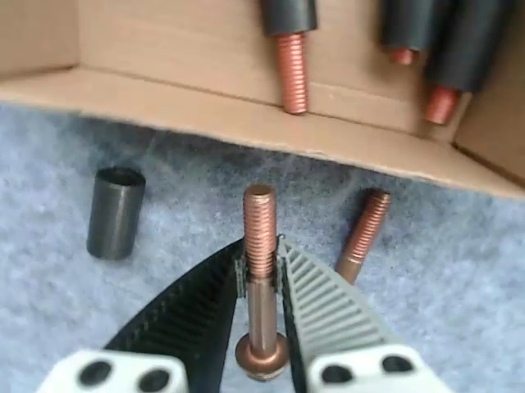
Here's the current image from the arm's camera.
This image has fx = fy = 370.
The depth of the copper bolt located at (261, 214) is eleven centimetres.
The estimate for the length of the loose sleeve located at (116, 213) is four centimetres.
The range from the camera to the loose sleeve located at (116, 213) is fourteen centimetres.
